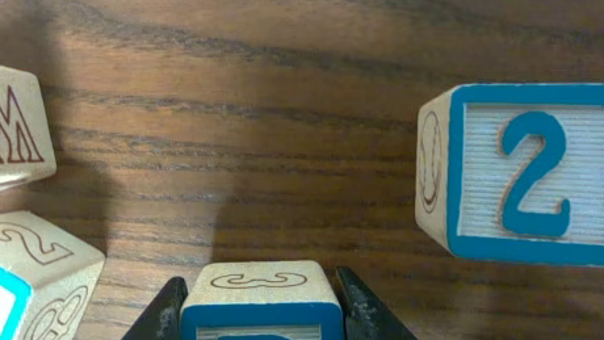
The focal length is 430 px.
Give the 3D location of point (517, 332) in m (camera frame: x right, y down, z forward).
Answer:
(0.050, 0.038, 0.107)

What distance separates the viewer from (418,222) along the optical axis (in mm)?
104

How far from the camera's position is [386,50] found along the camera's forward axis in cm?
10.7

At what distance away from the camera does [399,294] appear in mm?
108

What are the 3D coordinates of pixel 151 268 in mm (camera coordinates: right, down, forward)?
(-41, 27, 112)

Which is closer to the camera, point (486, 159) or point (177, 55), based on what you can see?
point (486, 159)

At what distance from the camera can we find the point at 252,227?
110mm

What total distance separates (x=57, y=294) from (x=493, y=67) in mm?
115

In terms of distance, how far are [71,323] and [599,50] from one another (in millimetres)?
145

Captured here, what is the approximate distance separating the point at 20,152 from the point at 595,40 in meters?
0.14

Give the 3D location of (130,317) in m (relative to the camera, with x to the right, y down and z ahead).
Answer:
(-0.047, 0.040, 0.113)

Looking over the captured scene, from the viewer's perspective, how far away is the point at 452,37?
0.11 meters

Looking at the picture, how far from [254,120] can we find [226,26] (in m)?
0.03

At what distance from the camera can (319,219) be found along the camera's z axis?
0.357 ft

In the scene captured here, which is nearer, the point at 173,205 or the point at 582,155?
the point at 582,155

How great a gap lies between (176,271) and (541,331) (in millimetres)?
89

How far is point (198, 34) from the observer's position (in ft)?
0.36

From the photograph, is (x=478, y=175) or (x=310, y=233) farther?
(x=310, y=233)

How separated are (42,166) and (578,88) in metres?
0.12

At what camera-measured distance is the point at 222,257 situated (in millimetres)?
111

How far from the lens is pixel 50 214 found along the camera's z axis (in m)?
0.11
